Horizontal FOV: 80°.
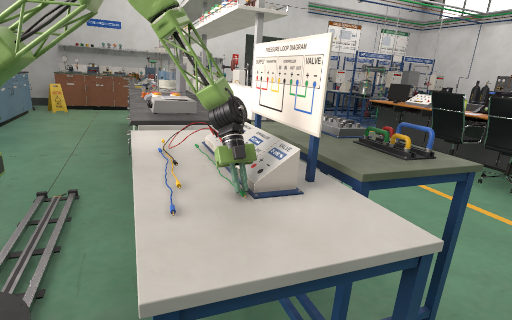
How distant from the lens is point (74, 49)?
7503 millimetres

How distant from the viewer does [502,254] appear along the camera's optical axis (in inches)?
86.27

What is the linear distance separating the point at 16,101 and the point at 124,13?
11.617 feet

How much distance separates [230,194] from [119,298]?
108.9 centimetres

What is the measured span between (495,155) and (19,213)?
5.63m

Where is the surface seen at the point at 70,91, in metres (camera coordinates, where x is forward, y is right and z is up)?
(7.092, -4.313, 1.593)

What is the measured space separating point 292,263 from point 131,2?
717 millimetres

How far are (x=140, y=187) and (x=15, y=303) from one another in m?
0.76

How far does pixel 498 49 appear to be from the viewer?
8960mm

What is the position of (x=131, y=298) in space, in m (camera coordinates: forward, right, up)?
(1.544, -0.630, -0.701)

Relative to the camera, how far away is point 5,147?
3926mm

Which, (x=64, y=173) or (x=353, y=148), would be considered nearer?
(x=353, y=148)

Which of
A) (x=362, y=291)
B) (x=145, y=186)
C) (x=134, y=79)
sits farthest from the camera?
(x=134, y=79)

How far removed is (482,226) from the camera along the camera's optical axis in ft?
8.57

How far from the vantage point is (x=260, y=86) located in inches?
52.07

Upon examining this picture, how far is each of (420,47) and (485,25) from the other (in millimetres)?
2252

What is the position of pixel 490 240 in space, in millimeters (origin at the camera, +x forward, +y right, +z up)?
(2381, 1830, -628)

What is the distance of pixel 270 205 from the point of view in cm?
81.6

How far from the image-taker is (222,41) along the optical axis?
8758mm

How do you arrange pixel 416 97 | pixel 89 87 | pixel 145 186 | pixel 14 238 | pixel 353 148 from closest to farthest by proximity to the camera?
pixel 145 186
pixel 353 148
pixel 14 238
pixel 416 97
pixel 89 87

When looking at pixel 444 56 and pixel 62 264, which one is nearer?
pixel 62 264

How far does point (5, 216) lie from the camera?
2.25m
